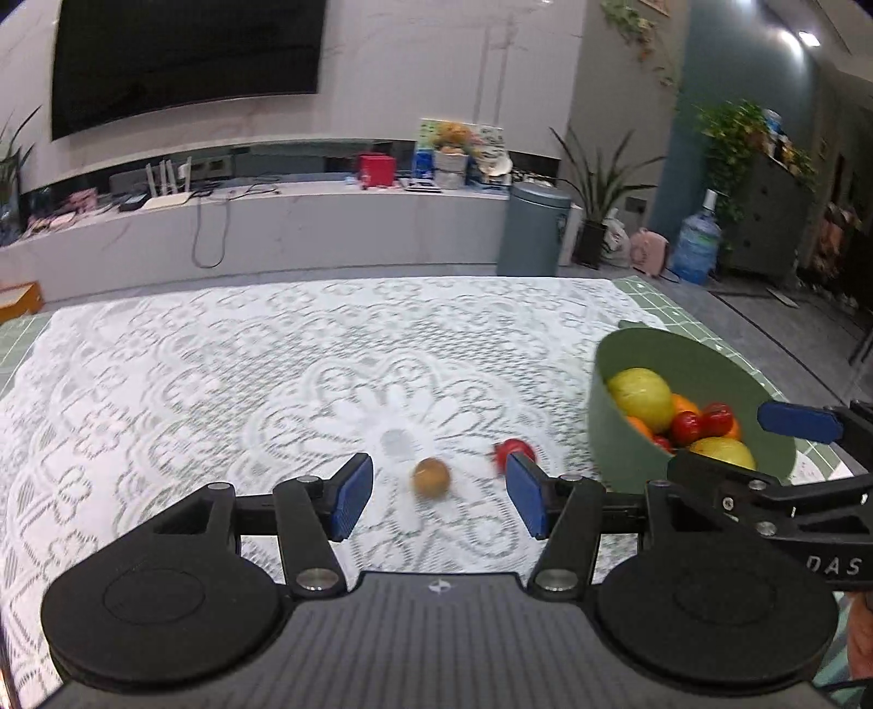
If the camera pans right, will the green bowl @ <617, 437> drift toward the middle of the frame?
yes

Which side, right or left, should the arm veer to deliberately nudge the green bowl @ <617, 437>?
right

